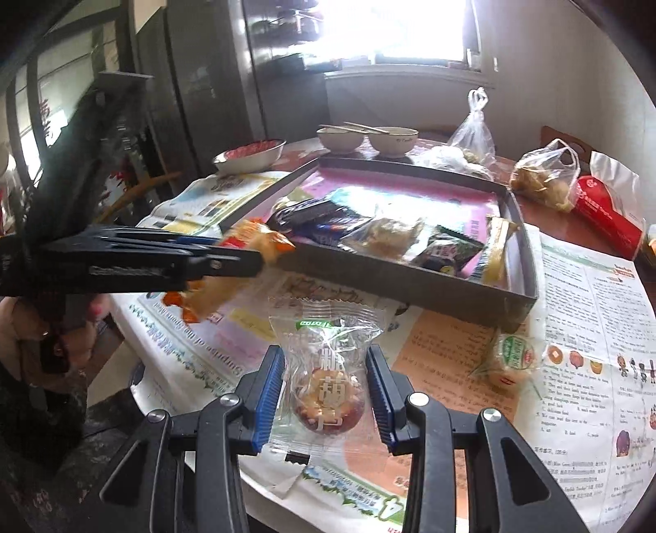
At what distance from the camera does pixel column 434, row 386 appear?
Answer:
0.143 meters
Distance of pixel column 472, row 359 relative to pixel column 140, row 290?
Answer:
0.201 meters
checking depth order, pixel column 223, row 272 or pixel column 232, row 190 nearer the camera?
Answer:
Pixel column 223, row 272
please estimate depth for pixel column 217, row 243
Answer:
0.177 meters
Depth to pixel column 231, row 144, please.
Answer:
0.920 meters
